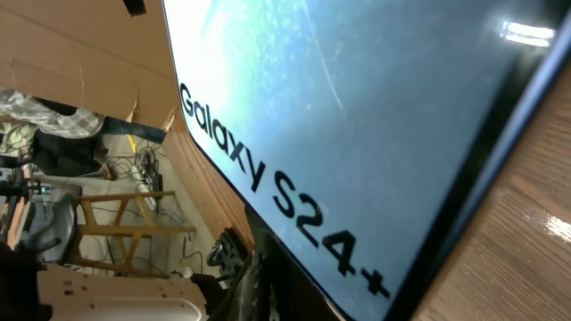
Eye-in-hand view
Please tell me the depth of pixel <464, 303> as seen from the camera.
I'd estimate 32.7 centimetres.
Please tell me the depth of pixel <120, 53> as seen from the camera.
I'd estimate 66.8 centimetres.
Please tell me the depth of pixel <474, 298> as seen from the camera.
I'd estimate 32.3 centimetres.
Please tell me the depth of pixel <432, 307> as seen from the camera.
I'd estimate 34.8 centimetres.
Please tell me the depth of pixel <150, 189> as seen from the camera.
I'd estimate 262.0 centimetres.
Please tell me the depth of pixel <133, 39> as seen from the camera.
I'd estimate 66.5 centimetres.
